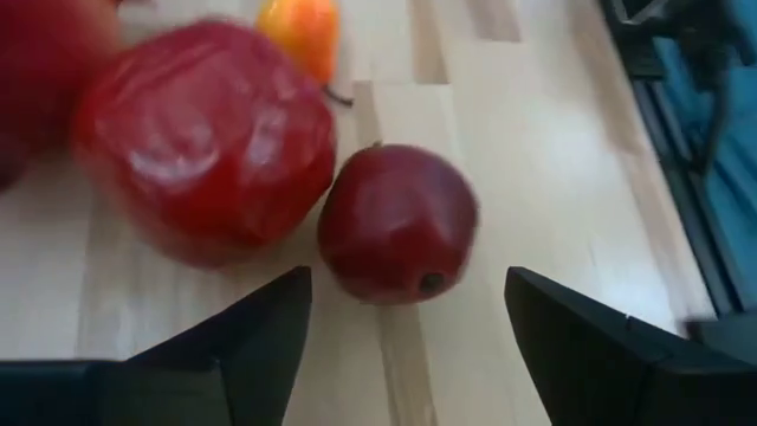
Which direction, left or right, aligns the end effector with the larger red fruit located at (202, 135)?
Left
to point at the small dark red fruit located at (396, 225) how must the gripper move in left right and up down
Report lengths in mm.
Left: 6 millimetres / up: 22 millimetres
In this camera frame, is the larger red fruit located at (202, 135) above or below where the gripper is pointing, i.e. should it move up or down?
Up
